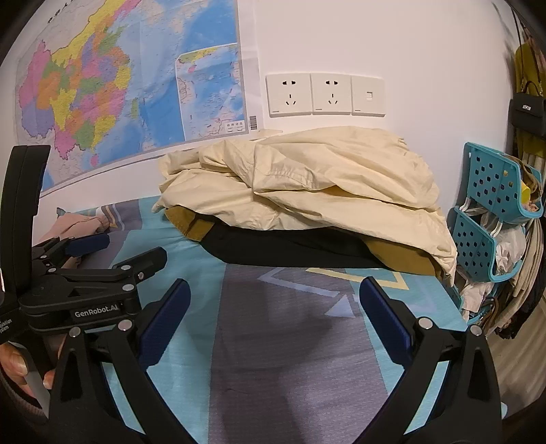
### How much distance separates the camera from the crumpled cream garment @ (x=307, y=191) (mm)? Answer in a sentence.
The distance from the camera to the crumpled cream garment @ (x=307, y=191) is 239mm.

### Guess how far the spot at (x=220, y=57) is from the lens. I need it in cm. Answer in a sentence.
The camera sees the spot at (x=220, y=57) at a depth of 29.9cm.

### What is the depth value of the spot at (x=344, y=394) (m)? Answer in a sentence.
The spot at (x=344, y=394) lies at roughly 0.138m from the camera.

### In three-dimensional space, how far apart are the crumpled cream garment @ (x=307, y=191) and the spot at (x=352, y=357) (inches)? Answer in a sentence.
The distance of the crumpled cream garment @ (x=307, y=191) from the spot at (x=352, y=357) is about 7.4in.

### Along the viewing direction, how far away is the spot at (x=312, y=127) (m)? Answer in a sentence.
The spot at (x=312, y=127) is at a depth of 0.389m.

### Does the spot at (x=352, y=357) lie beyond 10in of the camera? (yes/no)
No

